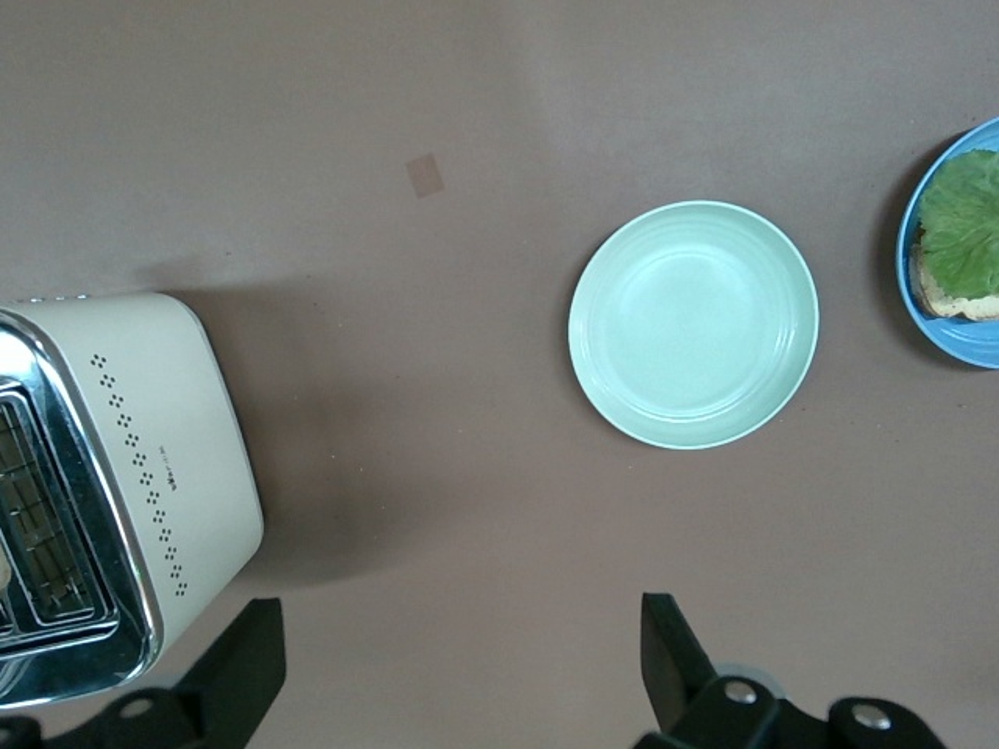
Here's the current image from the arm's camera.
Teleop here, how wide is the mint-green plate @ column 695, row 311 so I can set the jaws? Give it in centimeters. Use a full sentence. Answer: The mint-green plate @ column 695, row 311 is roughly 20.0 cm across.
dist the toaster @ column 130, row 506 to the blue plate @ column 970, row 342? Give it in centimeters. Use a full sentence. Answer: The distance separating the toaster @ column 130, row 506 and the blue plate @ column 970, row 342 is roughly 63.4 cm.
